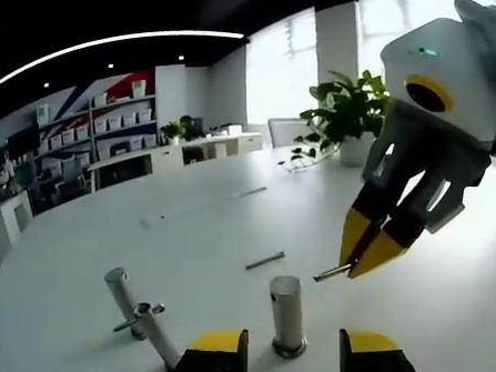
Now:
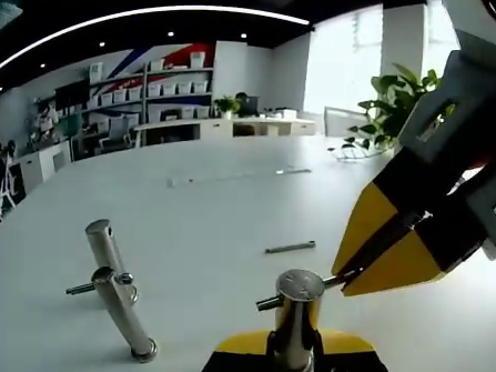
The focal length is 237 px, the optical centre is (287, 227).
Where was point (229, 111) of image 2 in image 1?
[176, 136]
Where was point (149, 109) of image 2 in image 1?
[98, 146]
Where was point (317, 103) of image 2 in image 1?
[260, 114]
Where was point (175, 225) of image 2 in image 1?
[164, 261]
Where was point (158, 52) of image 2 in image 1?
[100, 86]
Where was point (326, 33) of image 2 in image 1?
[261, 44]
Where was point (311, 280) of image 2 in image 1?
[290, 281]
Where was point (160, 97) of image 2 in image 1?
[107, 132]
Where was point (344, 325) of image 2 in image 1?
[321, 311]
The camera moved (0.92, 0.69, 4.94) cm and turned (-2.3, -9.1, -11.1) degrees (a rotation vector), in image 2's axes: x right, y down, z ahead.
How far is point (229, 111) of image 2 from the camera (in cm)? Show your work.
Match in image 1: (176, 136)
Lens distortion: too large to triangulate
Depth by eye ≈ 278.8 cm
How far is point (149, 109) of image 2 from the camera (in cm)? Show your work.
Match in image 1: (98, 146)
Lens distortion: too large to triangulate
Depth by eye ≈ 366.9 cm
